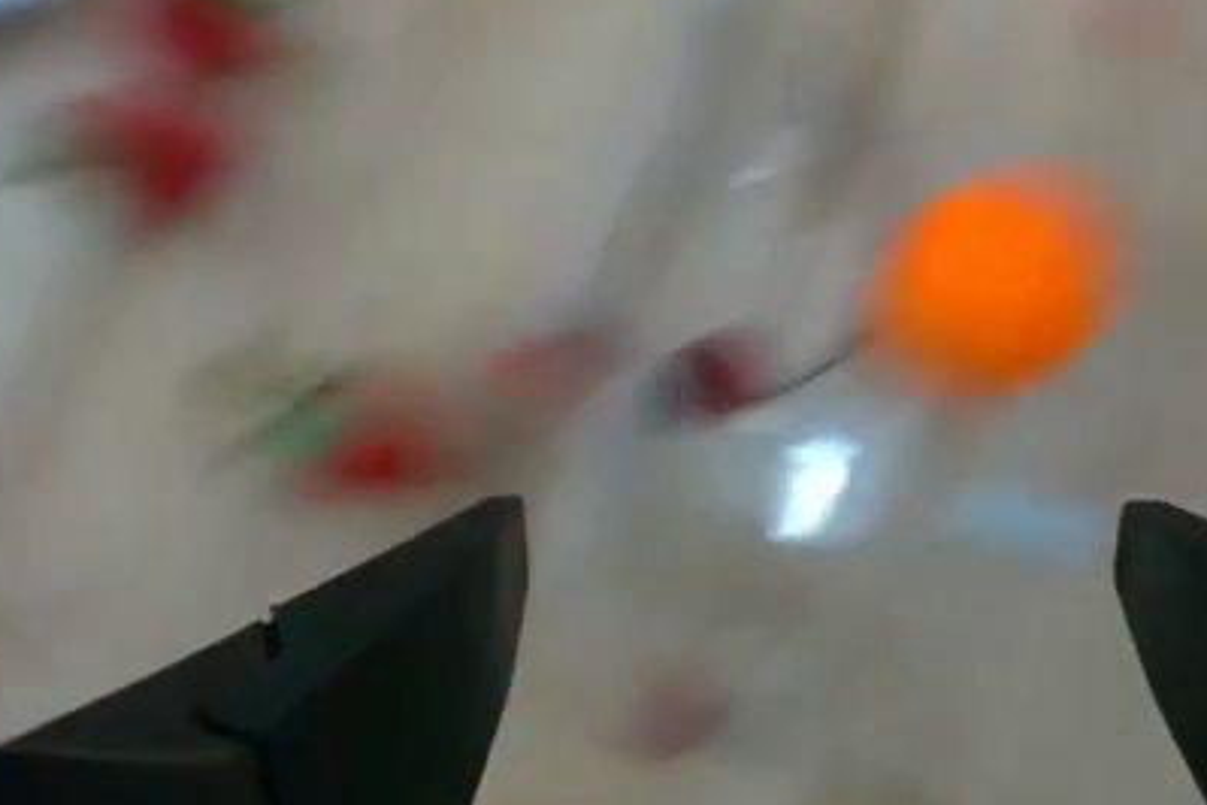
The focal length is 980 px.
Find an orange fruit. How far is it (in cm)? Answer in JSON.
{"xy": [987, 301], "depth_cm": 24.3}
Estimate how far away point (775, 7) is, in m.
0.30
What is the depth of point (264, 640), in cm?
7.2
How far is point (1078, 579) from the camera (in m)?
0.28
